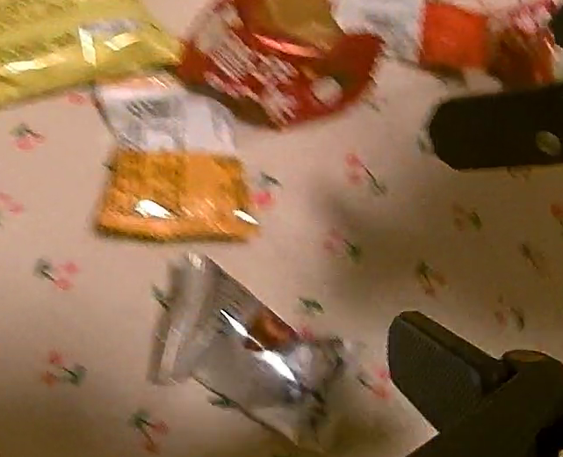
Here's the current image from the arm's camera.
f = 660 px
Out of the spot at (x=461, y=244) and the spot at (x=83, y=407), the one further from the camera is the spot at (x=461, y=244).
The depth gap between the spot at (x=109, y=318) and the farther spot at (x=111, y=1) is 5.0 cm.
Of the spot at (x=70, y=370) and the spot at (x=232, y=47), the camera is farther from the spot at (x=232, y=47).
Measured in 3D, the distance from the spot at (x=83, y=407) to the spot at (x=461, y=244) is 14.0 cm.
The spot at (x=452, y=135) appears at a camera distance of 16.0 cm.
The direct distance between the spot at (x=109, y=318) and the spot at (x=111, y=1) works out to 12.8 cm.
